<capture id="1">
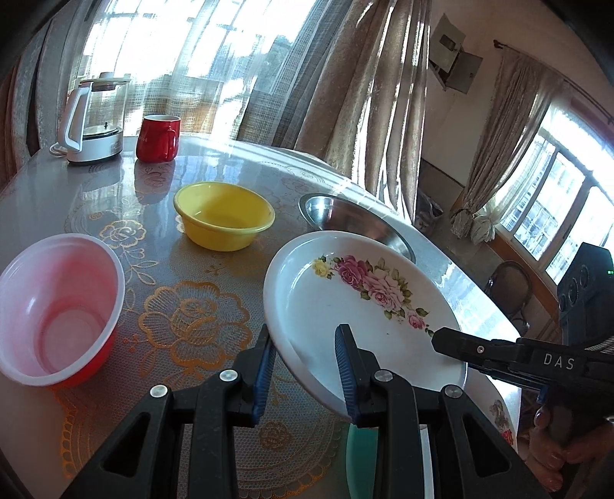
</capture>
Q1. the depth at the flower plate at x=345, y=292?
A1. around 6.7 in

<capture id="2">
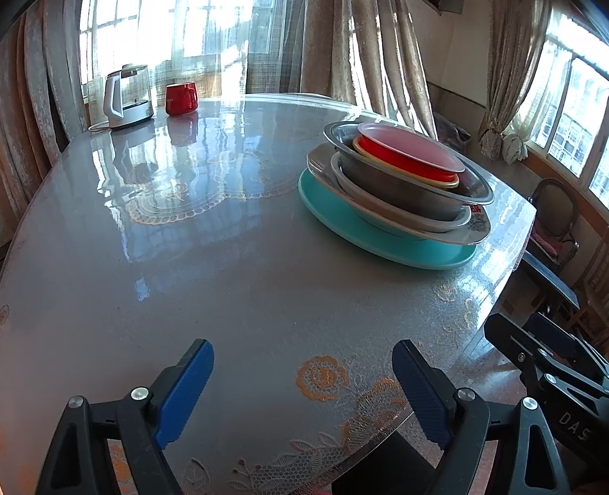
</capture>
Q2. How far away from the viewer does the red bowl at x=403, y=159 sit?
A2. around 7.5 in

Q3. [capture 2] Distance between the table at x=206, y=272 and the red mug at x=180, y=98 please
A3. around 22.4 in

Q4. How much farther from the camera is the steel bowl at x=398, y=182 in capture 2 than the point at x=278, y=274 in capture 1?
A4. 1.9 in

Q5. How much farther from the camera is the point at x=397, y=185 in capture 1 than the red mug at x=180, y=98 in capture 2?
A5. 30.7 in

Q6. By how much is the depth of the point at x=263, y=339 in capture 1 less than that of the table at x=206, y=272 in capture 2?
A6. 2.3 in

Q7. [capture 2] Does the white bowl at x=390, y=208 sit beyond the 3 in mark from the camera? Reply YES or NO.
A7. YES

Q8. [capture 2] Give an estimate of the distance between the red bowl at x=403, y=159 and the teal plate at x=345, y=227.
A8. around 3.0 in

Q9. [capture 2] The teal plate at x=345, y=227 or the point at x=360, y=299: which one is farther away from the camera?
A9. the teal plate at x=345, y=227

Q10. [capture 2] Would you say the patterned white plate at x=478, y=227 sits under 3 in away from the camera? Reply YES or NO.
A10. NO

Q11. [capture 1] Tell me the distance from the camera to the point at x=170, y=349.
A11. around 5.6 in

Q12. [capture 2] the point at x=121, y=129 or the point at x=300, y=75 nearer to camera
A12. the point at x=121, y=129

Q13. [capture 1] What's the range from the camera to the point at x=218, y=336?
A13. around 6.6 in

